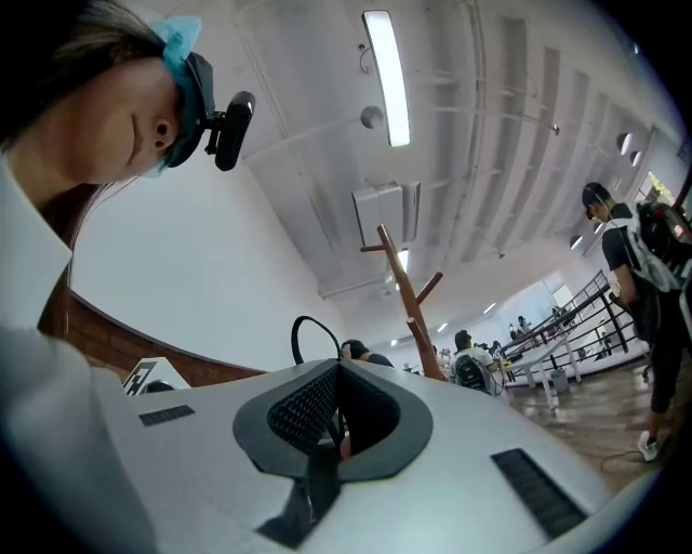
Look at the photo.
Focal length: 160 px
A string stretched from point (434,363) to point (210,212) would measure 1.30 m.
The distance from the camera to point (210,212) is 0.82 m.
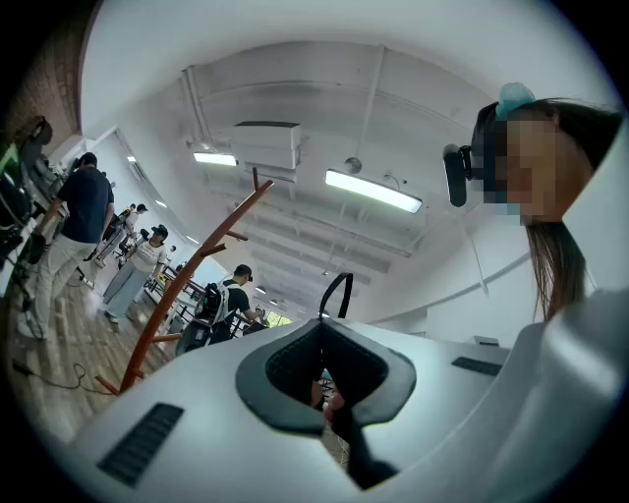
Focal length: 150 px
A string stretched from point (446,252) to point (333,113) would measure 2.61 m.
The distance from the camera to point (290,193) is 2.80 m.
